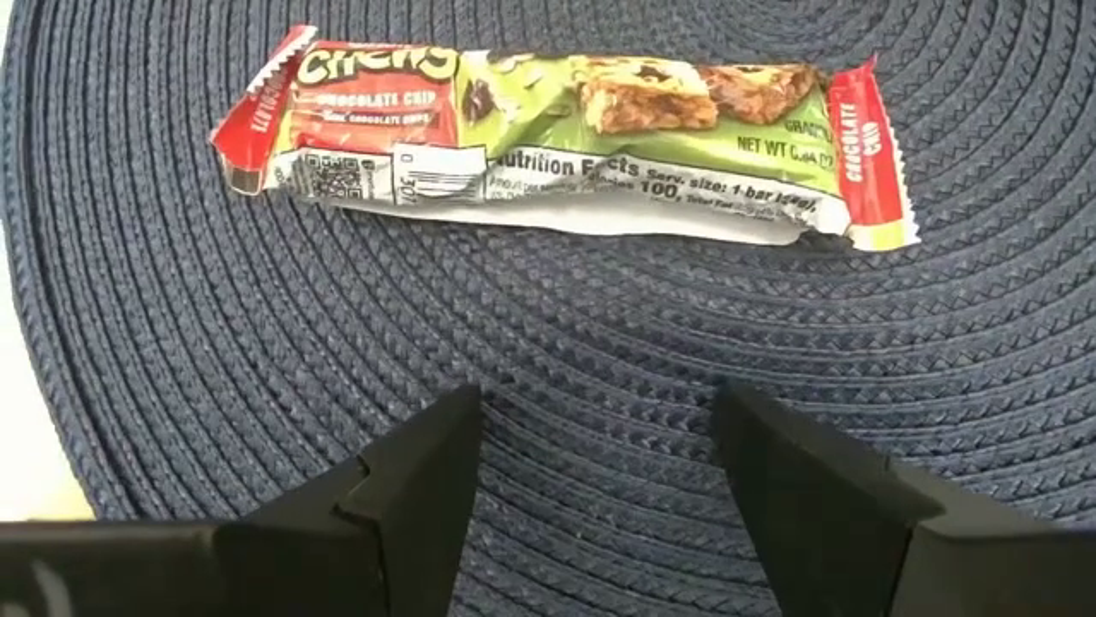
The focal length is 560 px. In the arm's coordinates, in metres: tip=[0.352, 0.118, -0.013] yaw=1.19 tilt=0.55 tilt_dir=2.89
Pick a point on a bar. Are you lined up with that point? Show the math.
Bar: pixel (565, 129)
Going straight down, the gripper lands at: (603, 408)
Offset right in the picture ~ -0.006 m
Offset up in the picture ~ 0.050 m
Picture right, in the arm's axes = (cos(yaw), sin(yaw)) = (cos(1.19), sin(1.19)) = (0.372, 0.928)
Picture up, in the arm's axes = (-sin(yaw), cos(yaw)) = (-0.928, 0.372)
Move = offset right * picture right + offset up * picture up = -0.006 * (0.372, 0.928) + 0.050 * (-0.928, 0.372) = (-0.049, 0.013) m
Goal = tip + move = (0.352, 0.118) + (-0.049, 0.013) = (0.303, 0.131) m
Length of the move = sqrt((-0.049)**2 + 0.013**2) = 0.051 m
Lined up (within 0.02 m)? 0.051 >= 0.02, so no
